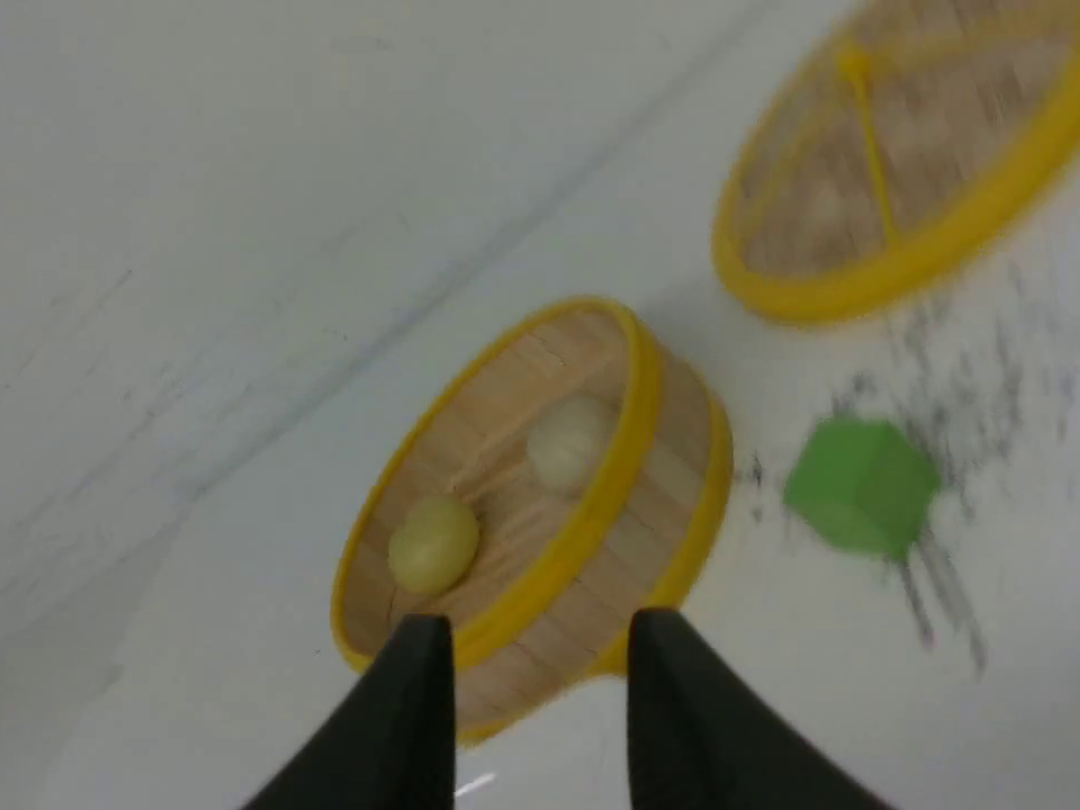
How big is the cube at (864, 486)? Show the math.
Actual span: about 5.0 cm
Opposite edges: (833, 545), (896, 428)
Span in the image = sqrt((896 - 833)^2 + (545 - 428)^2) = 133 px
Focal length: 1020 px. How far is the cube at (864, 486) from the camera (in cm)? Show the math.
Distance = focal length * actual span / span in the image = 1020 * 5.0 / 133 = 38.3 cm
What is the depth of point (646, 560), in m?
0.427
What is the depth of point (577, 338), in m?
0.560
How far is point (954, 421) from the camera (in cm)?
37.9
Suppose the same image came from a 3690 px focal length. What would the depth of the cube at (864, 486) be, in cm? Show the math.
Distance = focal length * actual span / span in the image = 3690 * 5.0 / 133 = 138.7 cm
